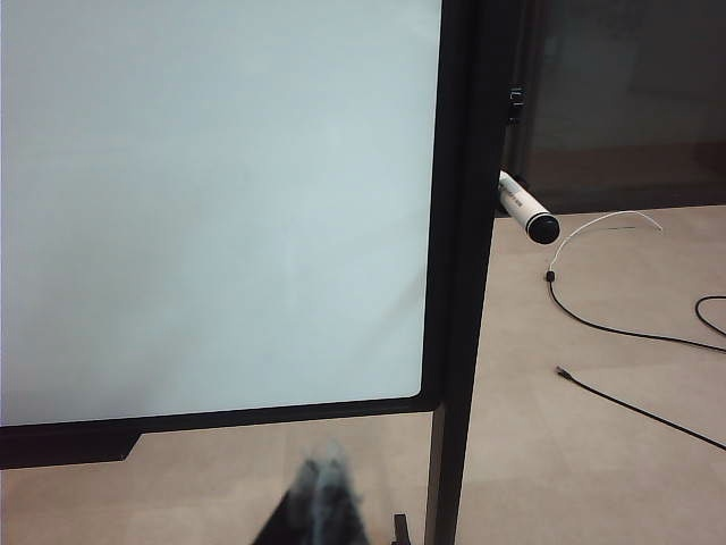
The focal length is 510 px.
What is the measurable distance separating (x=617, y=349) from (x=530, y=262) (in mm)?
497

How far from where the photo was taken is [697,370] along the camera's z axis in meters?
1.361

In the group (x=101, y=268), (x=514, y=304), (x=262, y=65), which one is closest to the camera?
(x=262, y=65)

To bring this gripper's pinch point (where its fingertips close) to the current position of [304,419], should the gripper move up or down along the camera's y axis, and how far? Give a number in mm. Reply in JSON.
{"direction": "down", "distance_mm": 76}

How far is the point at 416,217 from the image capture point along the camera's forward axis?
0.315m

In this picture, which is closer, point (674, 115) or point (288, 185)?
point (288, 185)

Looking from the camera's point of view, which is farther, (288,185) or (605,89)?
(605,89)

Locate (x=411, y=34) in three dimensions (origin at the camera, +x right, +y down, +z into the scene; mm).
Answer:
(21, -119, 261)

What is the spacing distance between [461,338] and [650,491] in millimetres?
962

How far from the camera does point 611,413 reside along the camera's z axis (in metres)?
1.241

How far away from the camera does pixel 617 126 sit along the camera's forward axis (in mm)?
2016

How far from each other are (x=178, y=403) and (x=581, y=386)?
1181mm

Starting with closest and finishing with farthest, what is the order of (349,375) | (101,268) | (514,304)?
(101,268)
(349,375)
(514,304)

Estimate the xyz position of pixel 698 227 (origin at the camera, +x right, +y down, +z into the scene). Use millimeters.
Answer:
(1307, -172, 2061)

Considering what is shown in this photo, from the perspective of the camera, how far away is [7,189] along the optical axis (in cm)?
28.7

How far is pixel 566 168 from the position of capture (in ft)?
6.890

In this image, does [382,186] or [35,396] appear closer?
[382,186]

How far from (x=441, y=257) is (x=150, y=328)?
19.7 centimetres

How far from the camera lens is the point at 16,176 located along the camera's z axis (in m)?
0.284

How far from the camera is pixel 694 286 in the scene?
66.96 inches

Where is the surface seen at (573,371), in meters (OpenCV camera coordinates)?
(0.539, 0.267, 1.370)

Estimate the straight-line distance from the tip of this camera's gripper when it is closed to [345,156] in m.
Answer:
0.220

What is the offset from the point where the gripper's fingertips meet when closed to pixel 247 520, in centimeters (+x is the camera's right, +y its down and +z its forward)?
(-22.9, 45.2, 92.0)

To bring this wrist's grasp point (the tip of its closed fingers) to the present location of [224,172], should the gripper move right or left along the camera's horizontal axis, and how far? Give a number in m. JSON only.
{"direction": "left", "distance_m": 0.073}

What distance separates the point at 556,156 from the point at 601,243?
39.2 centimetres

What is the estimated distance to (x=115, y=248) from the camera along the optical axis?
310 mm

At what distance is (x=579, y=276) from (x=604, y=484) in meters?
0.845
